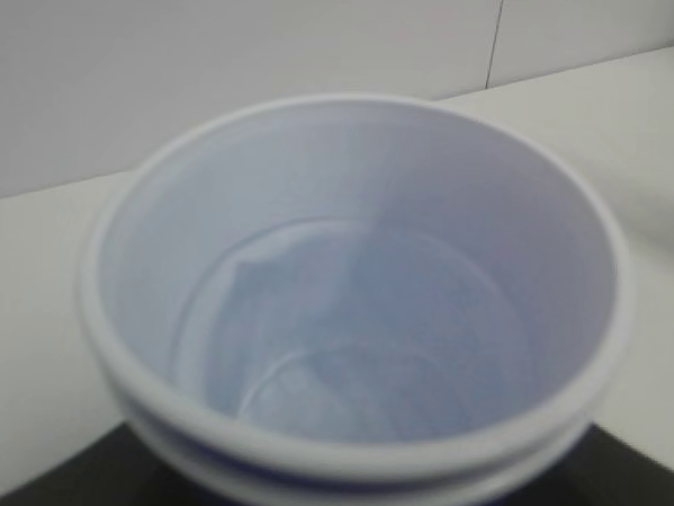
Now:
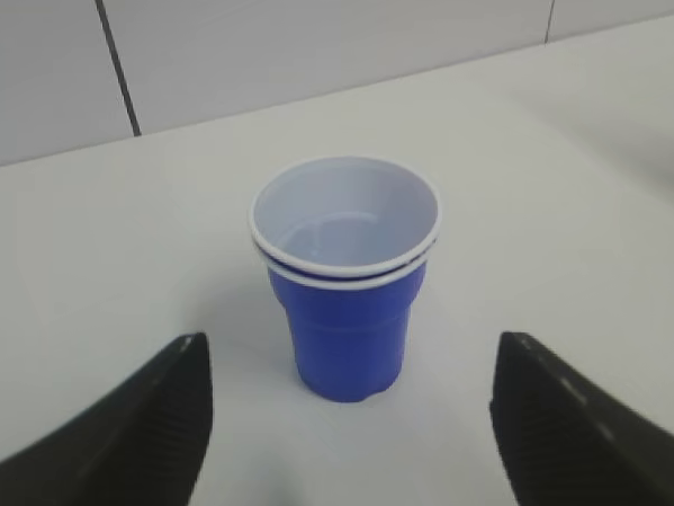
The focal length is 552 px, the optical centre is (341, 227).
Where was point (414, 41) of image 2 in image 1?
[345, 82]
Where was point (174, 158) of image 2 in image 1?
[29, 237]
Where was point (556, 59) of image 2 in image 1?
[501, 104]
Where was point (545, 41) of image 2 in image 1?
[486, 86]
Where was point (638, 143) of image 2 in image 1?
[614, 207]
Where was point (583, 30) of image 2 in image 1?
[522, 73]
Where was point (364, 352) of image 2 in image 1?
out of view
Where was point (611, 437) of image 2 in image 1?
on the gripper
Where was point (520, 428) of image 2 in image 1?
on the gripper
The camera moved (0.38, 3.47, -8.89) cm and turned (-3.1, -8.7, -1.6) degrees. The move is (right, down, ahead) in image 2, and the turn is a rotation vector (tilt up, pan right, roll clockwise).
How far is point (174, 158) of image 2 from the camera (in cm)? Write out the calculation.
In image 1: (29, 237)
Lens distortion: small
Corrected for the turn = (29, 237) rotated by (3.1, 8.7, 1.6) degrees = (132, 200)
Parallax in x = 132 - 174 = -42 px
Pixels from centre = 132 - 341 = -209 px
Depth = (focal length * move right - pixels from centre * move ahead) / parallax = (552 * 0.38 - (-209) * (-8.89)) / (-42) = (209.76 - 1858.01) / (-42) = -1648.25 / (-42) = 39.2 cm
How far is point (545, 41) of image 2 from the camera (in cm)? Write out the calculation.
In image 1: (486, 86)
Lens distortion: small
Corrected for the turn = (486, 86) rotated by (3.1, 8.7, 1.6) degrees = (588, 51)
Parallax in x = 588 - 545 = 43 px
Pixels from centre = 588 - 341 = 247 px
Depth = (focal length * move right - pixels from centre * move ahead) / parallax = (552 * 0.38 - 247 * (-8.89)) / 43 = (209.76 - (-2195.83)) / 43 = 2405.59 / 43 = 55.9 cm
